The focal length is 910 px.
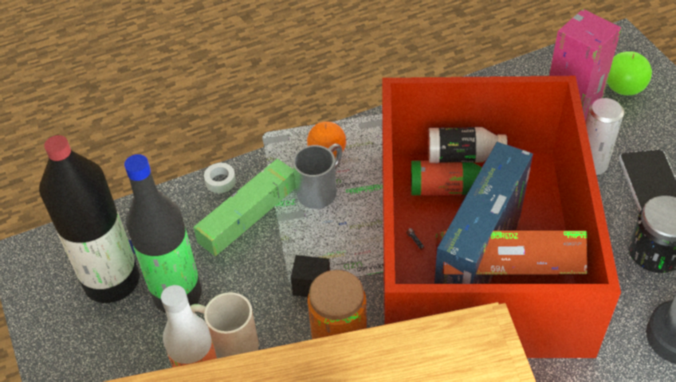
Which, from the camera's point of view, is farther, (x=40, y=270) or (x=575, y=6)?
(x=575, y=6)

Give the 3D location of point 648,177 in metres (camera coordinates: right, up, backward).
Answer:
(0.509, 0.023, -1.485)

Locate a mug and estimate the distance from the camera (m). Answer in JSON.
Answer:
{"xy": [229, 319], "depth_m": 1.318}

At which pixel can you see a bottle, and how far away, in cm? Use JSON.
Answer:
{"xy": [185, 330], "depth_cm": 113.8}

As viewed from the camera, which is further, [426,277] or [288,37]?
[288,37]

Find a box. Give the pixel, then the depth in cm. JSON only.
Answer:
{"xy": [484, 215], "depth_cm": 124.0}

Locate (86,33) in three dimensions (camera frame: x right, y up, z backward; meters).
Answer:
(-0.782, 0.489, -2.815)

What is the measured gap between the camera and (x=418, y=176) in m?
1.441

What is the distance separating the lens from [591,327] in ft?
4.008

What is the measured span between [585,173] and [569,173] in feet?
0.347

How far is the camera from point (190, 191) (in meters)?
1.510

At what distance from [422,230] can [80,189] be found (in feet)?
1.755

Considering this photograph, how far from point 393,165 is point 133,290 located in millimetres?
471

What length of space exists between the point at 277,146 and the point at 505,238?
49.7 centimetres

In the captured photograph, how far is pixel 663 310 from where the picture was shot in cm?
129.2

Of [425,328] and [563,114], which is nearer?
[425,328]

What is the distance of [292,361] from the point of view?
1050 millimetres

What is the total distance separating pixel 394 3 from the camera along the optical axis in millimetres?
2857

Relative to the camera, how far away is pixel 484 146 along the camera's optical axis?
1416 millimetres

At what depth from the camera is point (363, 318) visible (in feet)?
4.011
